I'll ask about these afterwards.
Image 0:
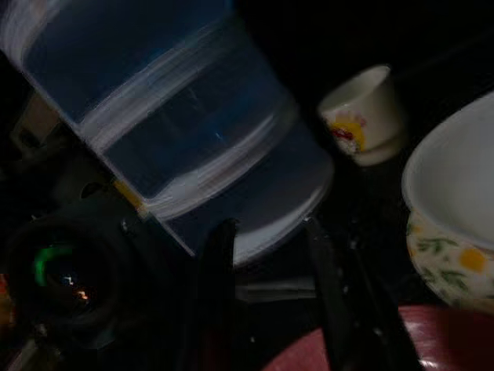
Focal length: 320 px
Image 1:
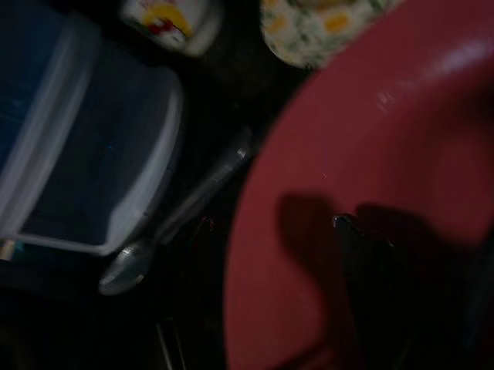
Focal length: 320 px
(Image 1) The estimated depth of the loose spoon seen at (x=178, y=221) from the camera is 26 cm.
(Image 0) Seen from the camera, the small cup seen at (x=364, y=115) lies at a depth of 33 cm.
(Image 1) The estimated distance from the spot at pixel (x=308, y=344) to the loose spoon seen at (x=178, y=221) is 16 cm.
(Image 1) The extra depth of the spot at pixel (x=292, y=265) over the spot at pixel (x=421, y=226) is 3 cm.
